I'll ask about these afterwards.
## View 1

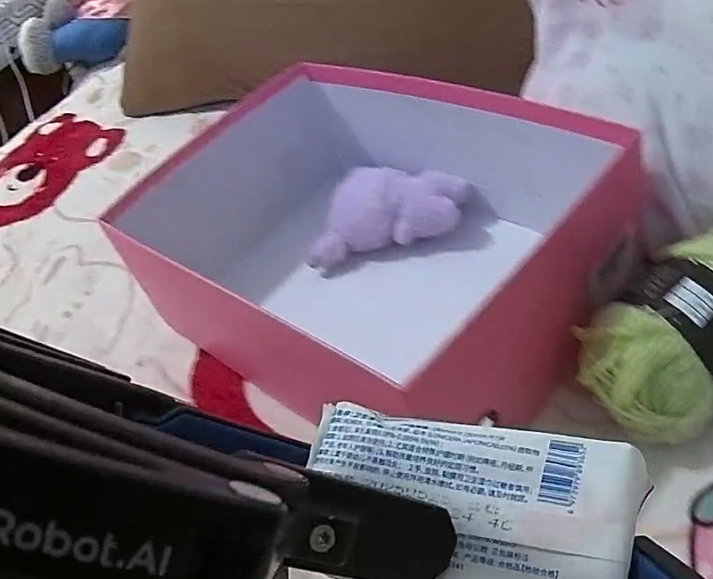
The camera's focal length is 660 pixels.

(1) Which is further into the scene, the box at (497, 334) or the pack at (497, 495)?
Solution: the box
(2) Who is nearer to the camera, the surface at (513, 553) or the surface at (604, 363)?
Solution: the surface at (513, 553)
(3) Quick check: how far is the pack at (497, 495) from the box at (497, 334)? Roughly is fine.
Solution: 14 centimeters
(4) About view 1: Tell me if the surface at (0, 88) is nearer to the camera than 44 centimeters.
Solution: no
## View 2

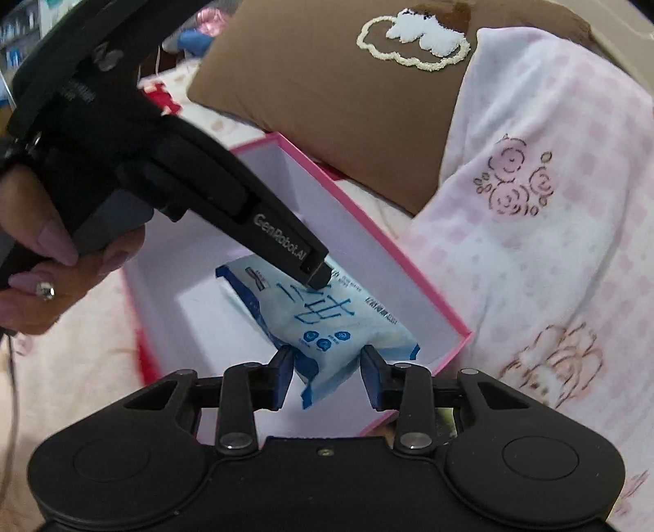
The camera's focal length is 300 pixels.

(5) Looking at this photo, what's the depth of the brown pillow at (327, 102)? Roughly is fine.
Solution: 31 centimeters
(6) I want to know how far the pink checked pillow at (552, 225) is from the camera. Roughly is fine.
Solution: 17 centimeters
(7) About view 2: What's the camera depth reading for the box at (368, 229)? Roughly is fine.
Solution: 23 centimeters
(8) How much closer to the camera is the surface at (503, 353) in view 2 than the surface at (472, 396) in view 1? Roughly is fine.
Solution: 5 centimeters
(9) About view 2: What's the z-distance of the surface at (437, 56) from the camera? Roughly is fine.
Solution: 22 centimeters
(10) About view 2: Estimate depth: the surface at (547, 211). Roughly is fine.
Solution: 17 centimeters
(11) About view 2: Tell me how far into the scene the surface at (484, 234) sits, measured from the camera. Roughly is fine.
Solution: 21 centimeters
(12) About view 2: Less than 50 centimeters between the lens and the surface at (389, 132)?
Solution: yes
